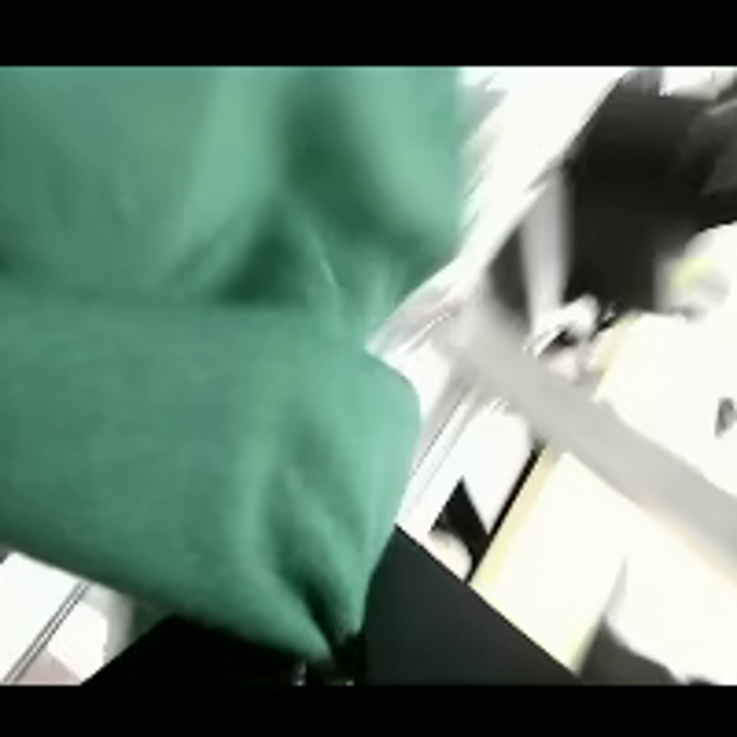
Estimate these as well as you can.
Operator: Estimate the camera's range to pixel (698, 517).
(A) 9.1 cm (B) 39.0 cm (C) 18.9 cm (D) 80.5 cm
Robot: B
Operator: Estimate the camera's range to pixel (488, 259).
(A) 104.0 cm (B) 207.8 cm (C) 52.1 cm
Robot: C
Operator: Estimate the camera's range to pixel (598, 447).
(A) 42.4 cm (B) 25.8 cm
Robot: A
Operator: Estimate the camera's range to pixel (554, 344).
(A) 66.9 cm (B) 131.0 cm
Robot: A
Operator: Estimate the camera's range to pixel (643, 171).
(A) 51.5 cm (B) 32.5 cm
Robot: A
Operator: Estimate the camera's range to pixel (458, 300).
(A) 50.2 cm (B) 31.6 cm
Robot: A
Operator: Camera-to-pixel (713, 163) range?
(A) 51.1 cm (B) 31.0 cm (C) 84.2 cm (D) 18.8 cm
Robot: A
